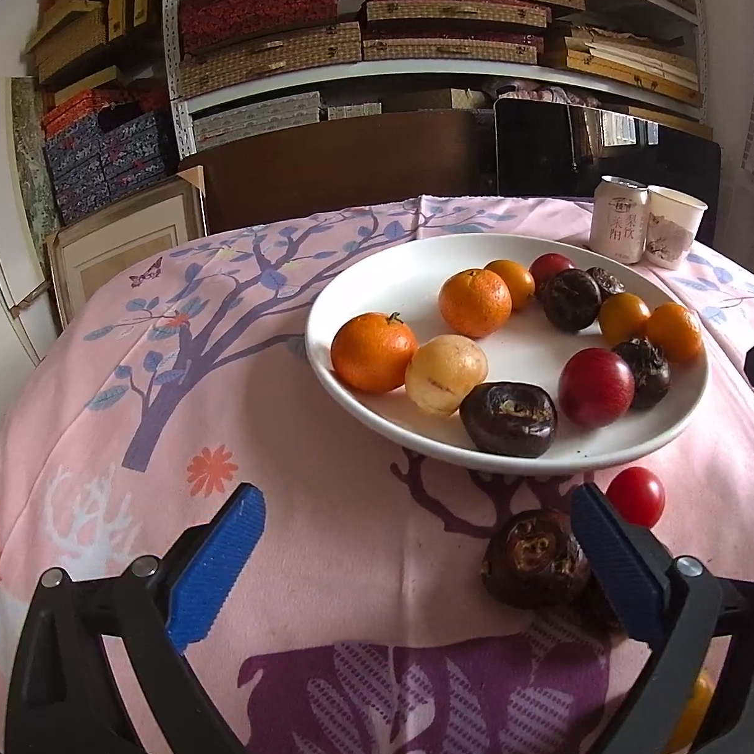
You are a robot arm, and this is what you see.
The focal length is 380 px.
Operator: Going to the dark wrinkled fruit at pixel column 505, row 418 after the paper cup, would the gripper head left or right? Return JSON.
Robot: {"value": "left"}
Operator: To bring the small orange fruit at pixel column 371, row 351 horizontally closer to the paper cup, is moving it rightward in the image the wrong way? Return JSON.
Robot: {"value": "no"}
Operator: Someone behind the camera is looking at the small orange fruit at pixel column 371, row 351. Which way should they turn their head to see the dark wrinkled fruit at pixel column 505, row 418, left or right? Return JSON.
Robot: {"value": "right"}
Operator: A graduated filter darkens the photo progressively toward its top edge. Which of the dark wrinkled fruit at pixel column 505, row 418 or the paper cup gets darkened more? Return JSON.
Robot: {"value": "the paper cup"}
